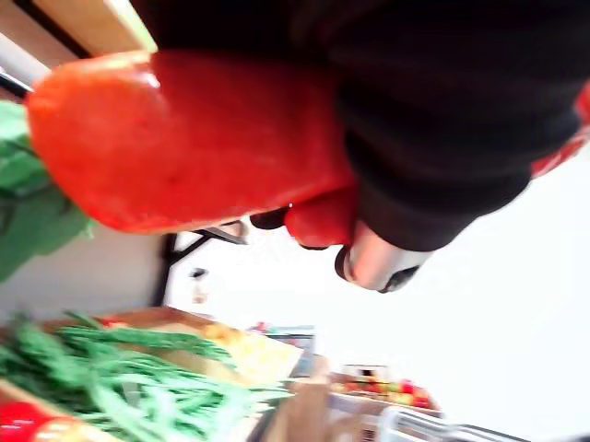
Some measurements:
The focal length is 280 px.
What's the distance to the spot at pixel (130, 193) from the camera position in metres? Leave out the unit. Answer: 0.073
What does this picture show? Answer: A close-up of a shiny red object and a black gripper part, with boxes of green beans and other produce in the blurry background.
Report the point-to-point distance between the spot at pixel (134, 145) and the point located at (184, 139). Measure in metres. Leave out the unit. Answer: 0.012
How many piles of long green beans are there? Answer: There is one pile of long green beans.
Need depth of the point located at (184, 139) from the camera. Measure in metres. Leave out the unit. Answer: 0.069
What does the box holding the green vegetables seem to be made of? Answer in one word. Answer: Cardboard
